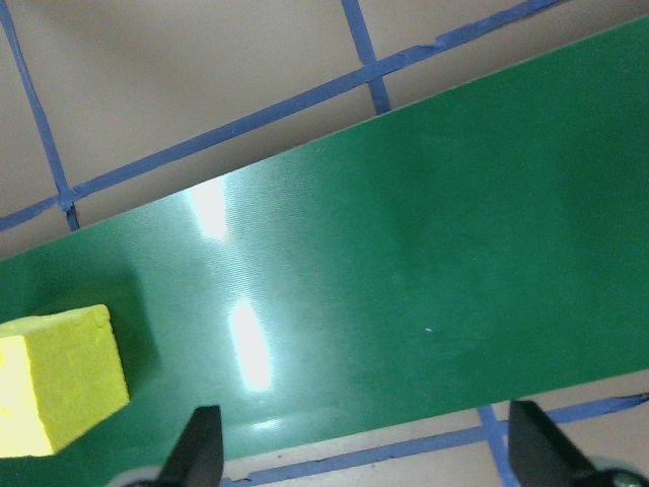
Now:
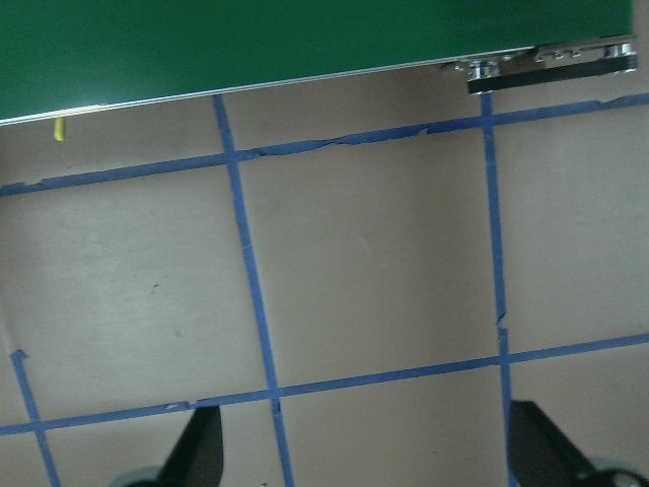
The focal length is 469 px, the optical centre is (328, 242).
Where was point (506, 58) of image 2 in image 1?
out of view
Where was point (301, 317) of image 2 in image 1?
out of view
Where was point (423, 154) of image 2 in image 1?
out of view
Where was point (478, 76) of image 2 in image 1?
out of view
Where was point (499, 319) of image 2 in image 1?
out of view
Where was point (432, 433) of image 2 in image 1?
out of view
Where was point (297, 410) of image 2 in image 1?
out of view
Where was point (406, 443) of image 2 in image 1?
out of view
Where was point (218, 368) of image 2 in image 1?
out of view
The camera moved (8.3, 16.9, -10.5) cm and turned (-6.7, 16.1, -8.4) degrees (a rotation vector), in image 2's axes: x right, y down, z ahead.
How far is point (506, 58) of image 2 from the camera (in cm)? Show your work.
In image 1: out of view, so can't triangulate
Depth ≈ 36.0 cm
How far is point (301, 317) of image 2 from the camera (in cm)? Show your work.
In image 1: out of view, so can't triangulate
Depth ≈ 46.6 cm
